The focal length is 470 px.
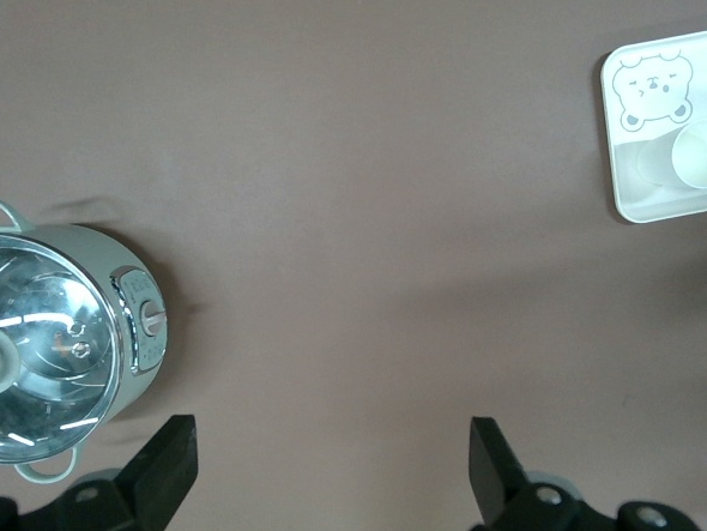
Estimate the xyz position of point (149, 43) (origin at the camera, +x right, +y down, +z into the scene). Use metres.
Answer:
(-0.250, -0.271, 0.569)

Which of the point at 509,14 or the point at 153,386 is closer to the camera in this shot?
the point at 509,14

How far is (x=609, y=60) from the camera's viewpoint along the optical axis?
1.869ft

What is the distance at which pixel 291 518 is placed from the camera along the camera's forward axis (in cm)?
64.3

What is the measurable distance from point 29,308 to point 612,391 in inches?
29.01

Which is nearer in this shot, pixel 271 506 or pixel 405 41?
pixel 405 41

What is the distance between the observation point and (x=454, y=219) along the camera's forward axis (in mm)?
597

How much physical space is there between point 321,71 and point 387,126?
0.11 meters

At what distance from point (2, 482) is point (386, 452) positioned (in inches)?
20.49

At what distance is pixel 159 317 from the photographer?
0.55 metres

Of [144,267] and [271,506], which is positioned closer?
[144,267]

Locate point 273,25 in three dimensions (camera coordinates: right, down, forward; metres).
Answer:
(-0.097, -0.293, 0.568)

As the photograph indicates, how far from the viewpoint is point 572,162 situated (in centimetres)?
58.9

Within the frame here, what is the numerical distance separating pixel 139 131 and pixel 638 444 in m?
0.79

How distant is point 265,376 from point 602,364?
455mm

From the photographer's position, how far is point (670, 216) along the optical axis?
59.2 cm

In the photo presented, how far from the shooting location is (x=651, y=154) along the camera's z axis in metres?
0.56

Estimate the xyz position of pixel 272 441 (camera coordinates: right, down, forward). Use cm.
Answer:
(-11.0, 23.9, 63.0)

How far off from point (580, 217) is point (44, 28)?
70.8 centimetres

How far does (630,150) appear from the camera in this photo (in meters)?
0.58

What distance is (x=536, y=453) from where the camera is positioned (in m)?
0.63
